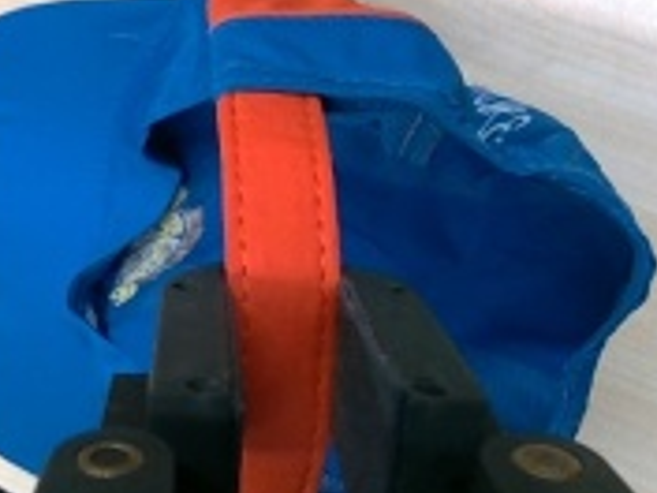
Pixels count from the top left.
Q: The point at (218, 300) — depth? Report lengths in inches. No need to be exact.
A: Around 4 in.
Q: Which of these two is further from the camera: the point at (434, 423), the point at (300, 281)?
A: The more distant is the point at (300, 281).
Q: Is the distance from the camera to the point at (423, 435) smaller than the distance from the camera to the point at (307, 207)? True or false?
A: True.
Q: I need to know which of the orange back strap at (278, 233) and the point at (591, 132) is farther from the camera.
A: The point at (591, 132) sits farther back.
Q: Give me the depth of the point at (304, 435). Report lengths in inches. No need to be exact.
A: I'd say 5 in.
Q: Checking: how far is the point at (307, 207) from the point at (591, 132)? Report lengths in inches. No need to be exact.
A: Approximately 7 in.
